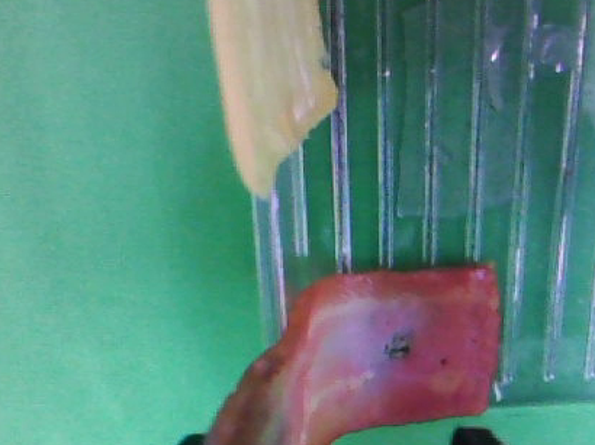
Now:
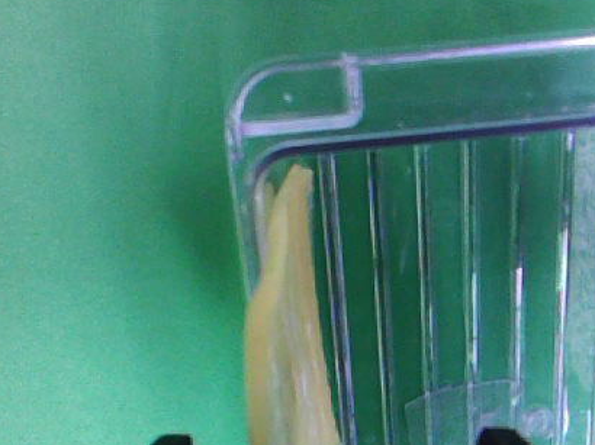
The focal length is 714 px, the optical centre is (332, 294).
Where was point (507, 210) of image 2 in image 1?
out of view
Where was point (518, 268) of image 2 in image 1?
out of view
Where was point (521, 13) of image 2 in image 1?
out of view
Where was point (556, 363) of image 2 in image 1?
out of view
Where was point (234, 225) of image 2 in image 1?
out of view
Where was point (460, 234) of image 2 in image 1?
out of view
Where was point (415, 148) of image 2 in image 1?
out of view
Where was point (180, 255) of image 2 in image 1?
out of view
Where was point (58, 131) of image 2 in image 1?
out of view
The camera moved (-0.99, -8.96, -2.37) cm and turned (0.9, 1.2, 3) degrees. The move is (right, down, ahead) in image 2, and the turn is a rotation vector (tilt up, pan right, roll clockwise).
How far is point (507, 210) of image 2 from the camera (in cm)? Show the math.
Match in image 1: out of view, so can't triangulate
Depth by eye ≈ 16.9 cm
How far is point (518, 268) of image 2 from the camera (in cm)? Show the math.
Match in image 1: out of view, so can't triangulate
Depth by eye ≈ 17.4 cm
